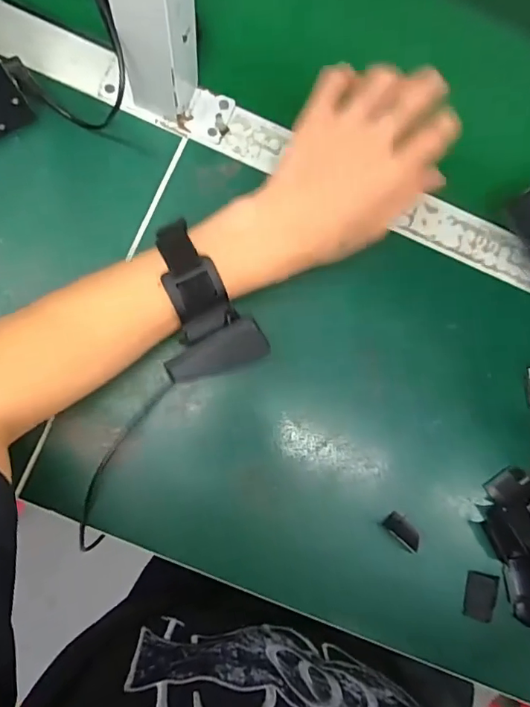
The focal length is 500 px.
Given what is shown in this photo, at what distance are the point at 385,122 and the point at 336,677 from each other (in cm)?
34.5

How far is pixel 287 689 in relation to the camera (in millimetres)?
265

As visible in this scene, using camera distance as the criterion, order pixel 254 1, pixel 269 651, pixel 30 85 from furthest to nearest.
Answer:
pixel 254 1 → pixel 30 85 → pixel 269 651

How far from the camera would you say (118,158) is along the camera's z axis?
0.384 meters

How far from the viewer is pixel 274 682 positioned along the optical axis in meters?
0.260

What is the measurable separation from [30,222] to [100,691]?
30.7 centimetres

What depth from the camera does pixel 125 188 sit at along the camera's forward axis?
0.383 metres

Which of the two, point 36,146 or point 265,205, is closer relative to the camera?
point 265,205

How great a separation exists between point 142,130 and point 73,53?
81mm

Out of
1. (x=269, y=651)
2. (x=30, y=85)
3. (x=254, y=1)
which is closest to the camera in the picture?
(x=269, y=651)

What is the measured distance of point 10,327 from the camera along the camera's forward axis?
11.81 inches

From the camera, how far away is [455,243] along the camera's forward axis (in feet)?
1.335

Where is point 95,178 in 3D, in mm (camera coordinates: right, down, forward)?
(-129, -133, 380)

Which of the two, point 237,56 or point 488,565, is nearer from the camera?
point 488,565

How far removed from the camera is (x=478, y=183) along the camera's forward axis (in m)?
0.613

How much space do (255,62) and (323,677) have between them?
0.638 meters

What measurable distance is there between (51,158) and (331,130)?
211mm

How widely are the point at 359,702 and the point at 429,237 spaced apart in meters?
0.330

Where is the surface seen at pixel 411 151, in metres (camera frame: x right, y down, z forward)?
(0.096, -0.132, 0.325)

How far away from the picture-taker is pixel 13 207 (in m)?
0.370

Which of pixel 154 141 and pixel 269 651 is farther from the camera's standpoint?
pixel 154 141

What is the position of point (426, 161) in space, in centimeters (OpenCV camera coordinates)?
(11.0, -13.0, 33.7)

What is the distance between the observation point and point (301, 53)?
60.2cm
